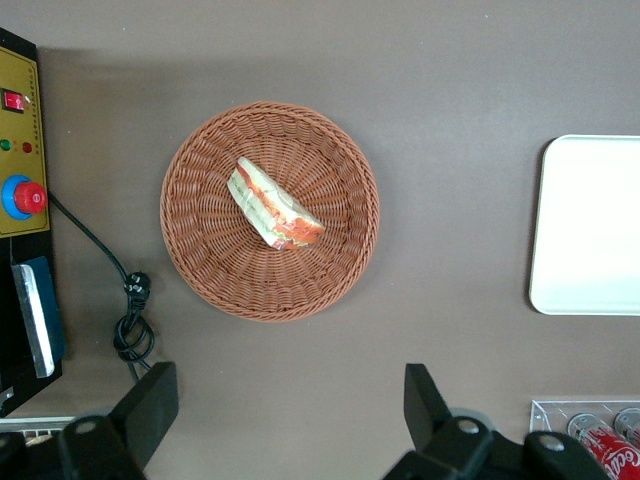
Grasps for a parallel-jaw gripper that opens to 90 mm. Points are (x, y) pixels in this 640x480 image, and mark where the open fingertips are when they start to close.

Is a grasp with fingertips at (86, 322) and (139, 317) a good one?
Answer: No

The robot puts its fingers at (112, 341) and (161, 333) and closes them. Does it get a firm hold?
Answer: Yes

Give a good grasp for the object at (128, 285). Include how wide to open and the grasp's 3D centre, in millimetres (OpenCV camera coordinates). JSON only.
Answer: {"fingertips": [[114, 320], [162, 338]], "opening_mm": 79, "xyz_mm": [-283, 130, 594]}

